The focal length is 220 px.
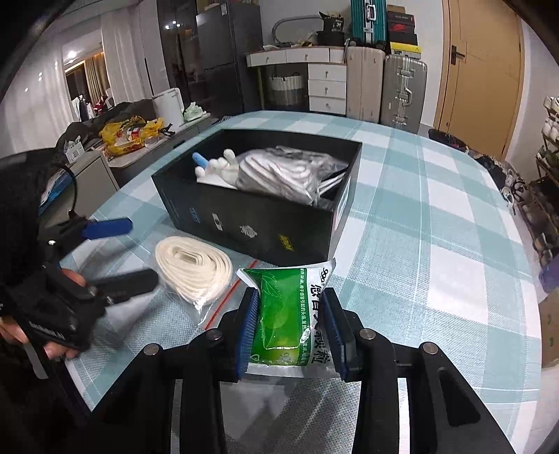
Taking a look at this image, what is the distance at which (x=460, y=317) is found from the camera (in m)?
0.136

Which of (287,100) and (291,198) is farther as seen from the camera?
(287,100)

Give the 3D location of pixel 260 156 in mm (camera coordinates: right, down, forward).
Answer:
(-19, -57, 133)

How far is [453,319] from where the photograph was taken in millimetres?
136

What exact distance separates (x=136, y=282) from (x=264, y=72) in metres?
2.436

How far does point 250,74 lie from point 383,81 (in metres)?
1.362

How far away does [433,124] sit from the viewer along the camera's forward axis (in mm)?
1599

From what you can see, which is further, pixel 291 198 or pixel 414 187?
pixel 414 187

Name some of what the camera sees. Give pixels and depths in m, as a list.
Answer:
- green medicine sachet [292, 311]: 0.113 m
- white plush toy [224, 169]: 0.198 m
- worktop [437, 251]: 0.186 m
- black box [266, 227]: 0.154 m

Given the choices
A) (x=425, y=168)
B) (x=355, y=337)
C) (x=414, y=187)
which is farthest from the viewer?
(x=425, y=168)

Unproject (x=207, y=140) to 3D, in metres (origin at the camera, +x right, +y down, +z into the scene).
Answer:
(-0.100, -0.123, 0.224)

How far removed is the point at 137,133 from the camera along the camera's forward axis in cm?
73.8

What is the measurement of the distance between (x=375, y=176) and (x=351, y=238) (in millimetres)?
134

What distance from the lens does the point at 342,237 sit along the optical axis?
0.677ft

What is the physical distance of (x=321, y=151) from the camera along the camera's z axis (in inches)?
8.41

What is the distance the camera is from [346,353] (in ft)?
0.228

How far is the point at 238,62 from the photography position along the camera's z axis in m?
1.555

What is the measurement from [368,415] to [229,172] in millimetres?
209
